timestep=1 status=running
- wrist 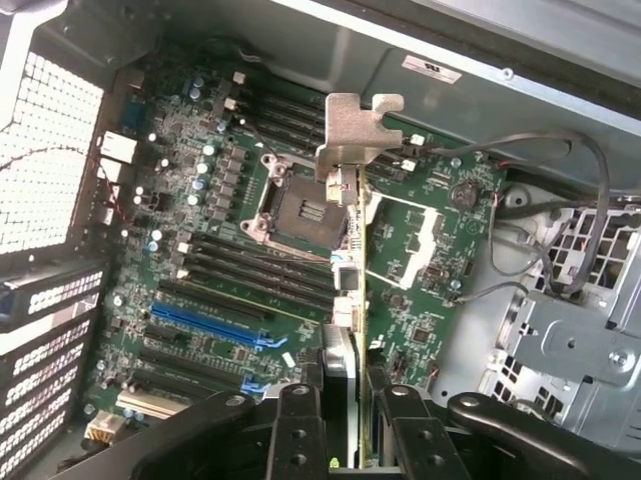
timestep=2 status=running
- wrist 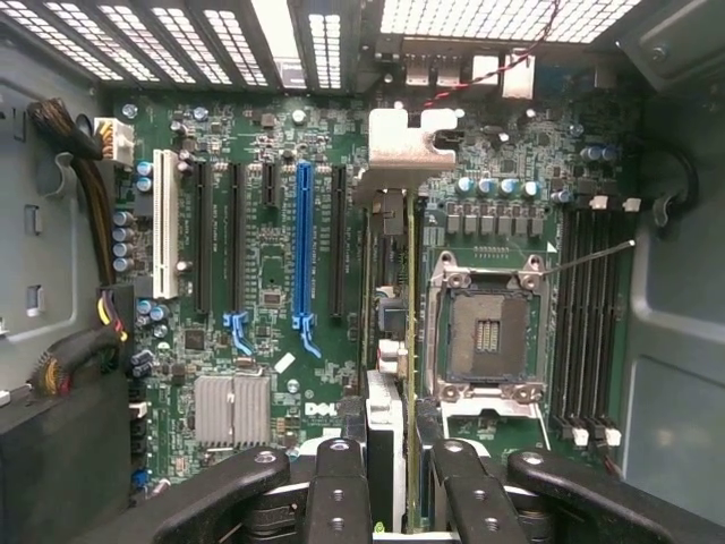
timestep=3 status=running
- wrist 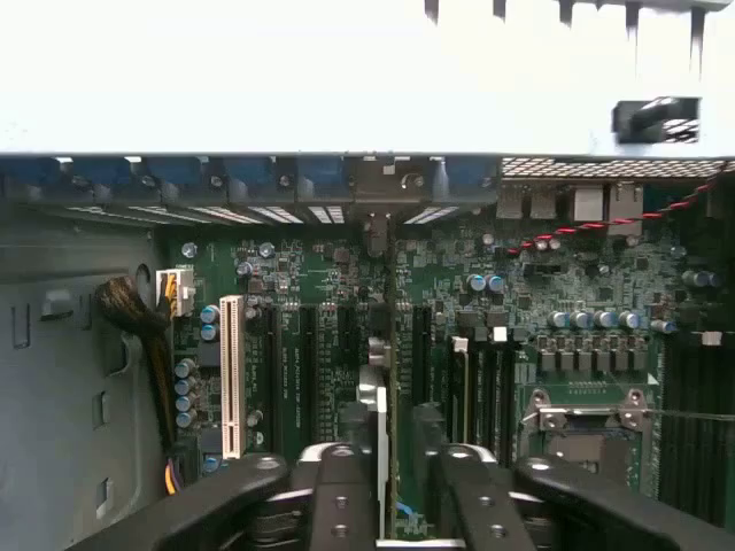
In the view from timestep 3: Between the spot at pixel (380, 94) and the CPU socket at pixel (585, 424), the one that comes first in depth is the spot at pixel (380, 94).
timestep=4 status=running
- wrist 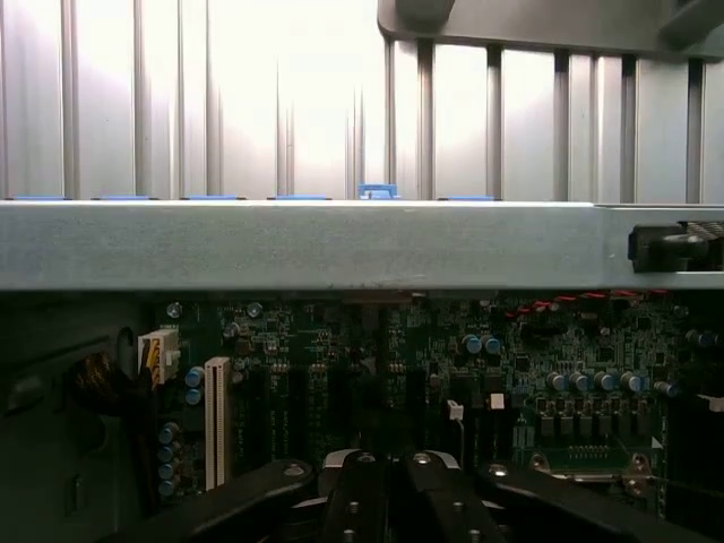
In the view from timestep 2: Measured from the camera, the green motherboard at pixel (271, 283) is 27cm away.
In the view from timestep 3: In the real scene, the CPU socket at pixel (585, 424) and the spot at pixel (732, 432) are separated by 9cm, point to point.
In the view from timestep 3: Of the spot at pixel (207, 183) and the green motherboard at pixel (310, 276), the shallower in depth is the spot at pixel (207, 183).
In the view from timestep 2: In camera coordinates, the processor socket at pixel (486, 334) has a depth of 28cm.
